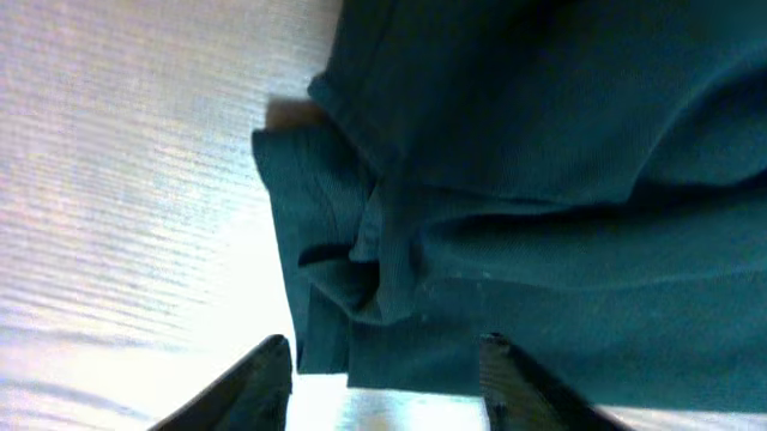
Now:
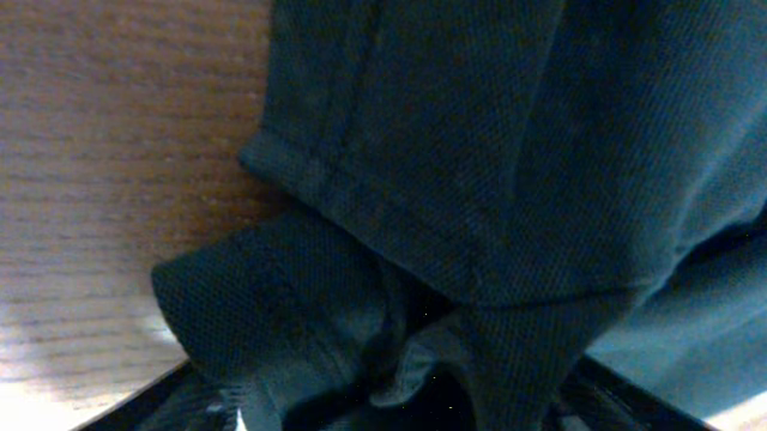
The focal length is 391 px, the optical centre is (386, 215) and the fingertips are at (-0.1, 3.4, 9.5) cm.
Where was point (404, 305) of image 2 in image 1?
[369, 187]
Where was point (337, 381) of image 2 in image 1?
[334, 234]
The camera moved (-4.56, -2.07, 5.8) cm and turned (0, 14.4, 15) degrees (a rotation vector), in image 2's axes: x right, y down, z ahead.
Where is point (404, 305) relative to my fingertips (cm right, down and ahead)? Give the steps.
Match in image 1: (369, 187)
Lens distortion: small
With the camera's turn undone = (369, 187) rotated by (0, -14.4, -15) degrees = (261, 205)
Parallax in x = 261 - 404 = -143 px
Pixels from centre = 261 - 386 = -125 px
Depth = (focal length · move right - pixels from centre · move ahead) / parallax = (391 · (-4.56) - (-125) · 5.8) / (-143) = (-1782.96 - (-725)) / (-143) = -1057.96 / (-143) = 7.4 cm
Right of the camera = (x - centre x) · depth / focal length = (404 - 386) · 7.4 / 391 = 0.3 cm
Down from the camera = (y - centre y) · depth / focal length = (305 - 215) · 7.4 / 391 = 1.7 cm
From the fingertips = (right, down, depth) - fingertips = (0.3, 1.7, 7.4) - (-0.1, 3.4, 9.5) = (0.4, -1.7, -2.1) cm
Between the fingers? no
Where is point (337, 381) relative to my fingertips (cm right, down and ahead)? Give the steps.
Match in image 1: (334, 234)
Lens distortion: small
With the camera's turn undone = (334, 234) rotated by (0, -14.4, -15) degrees = (237, 262)
Parallax in y = 262 - 381 = -119 px
Pixels from centre = 262 - 215 = 47 px
Depth = (focal length · move down - pixels from centre · move ahead) / parallax = (391 · (-2.07) - 47 · 5.8) / (-119) = (-809.37 - 272.6) / (-119) = -1081.97 / (-119) = 9.1 cm
Right of the camera = (x - centre x) · depth / focal length = (337 - 386) · 9.1 / 391 = -1.1 cm
Down from the camera = (y - centre y) · depth / focal length = (381 - 215) · 9.1 / 391 = 3.9 cm
From the fingertips = (right, down, depth) - fingertips = (-1.1, 3.9, 9.1) - (-0.1, 3.4, 9.5) = (-1.0, 0.5, -0.4) cm
Between the fingers? yes
